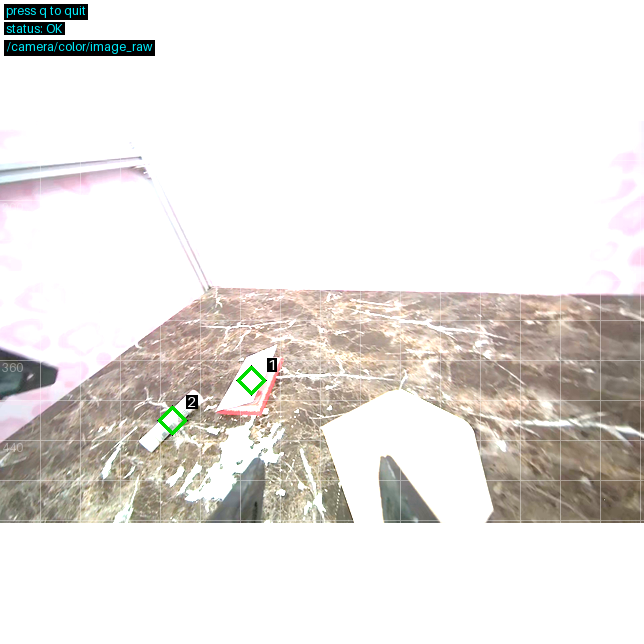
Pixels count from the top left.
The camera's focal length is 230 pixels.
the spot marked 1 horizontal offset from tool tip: 0.116 m to the left
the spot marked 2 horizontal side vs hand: left
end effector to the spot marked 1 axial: 0.246 m
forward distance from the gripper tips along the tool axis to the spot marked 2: 0.199 m
